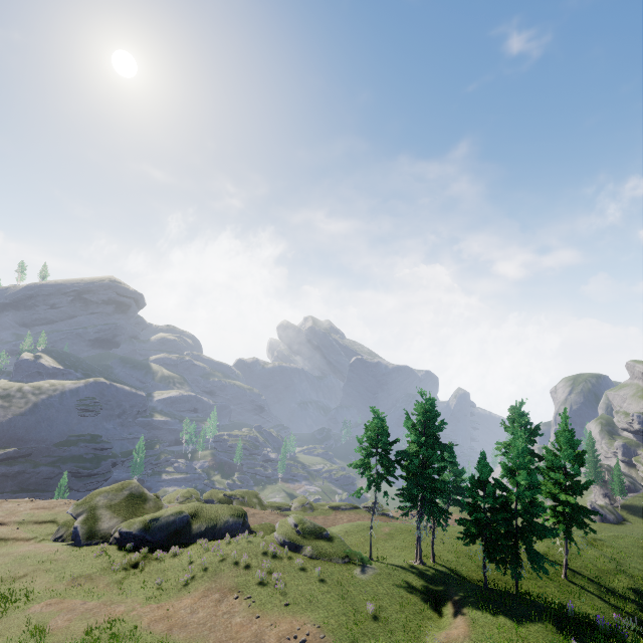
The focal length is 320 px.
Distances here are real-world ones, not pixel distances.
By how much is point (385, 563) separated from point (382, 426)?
10781 mm

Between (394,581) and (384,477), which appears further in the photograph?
(384,477)

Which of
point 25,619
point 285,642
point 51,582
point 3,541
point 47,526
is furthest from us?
point 47,526

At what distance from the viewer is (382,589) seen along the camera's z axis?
72.8ft

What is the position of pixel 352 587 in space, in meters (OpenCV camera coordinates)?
(2.11, 18.29, 22.12)

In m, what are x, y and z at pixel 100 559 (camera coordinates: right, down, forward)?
(-18.98, 20.45, 27.67)

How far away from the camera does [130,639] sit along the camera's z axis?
59.7ft

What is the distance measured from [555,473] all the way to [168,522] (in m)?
34.2

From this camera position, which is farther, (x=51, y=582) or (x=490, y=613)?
(x=51, y=582)

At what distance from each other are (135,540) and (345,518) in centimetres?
3905

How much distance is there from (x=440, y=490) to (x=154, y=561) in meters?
25.1

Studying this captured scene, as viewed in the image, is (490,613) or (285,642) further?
(490,613)

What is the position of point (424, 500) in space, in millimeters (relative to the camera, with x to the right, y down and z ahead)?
(8368, 14573, 26125)

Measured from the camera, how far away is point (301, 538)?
26703 mm

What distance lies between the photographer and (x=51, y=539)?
34969 millimetres

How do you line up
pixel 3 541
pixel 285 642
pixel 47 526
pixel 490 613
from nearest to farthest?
pixel 285 642, pixel 490 613, pixel 3 541, pixel 47 526

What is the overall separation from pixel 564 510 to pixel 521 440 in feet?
25.4

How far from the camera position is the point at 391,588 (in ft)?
73.4

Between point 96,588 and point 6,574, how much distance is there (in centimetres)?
975

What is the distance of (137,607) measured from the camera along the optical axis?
21.3 metres

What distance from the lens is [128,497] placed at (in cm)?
3600

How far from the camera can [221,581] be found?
23047 millimetres

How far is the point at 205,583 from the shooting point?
75.7 ft
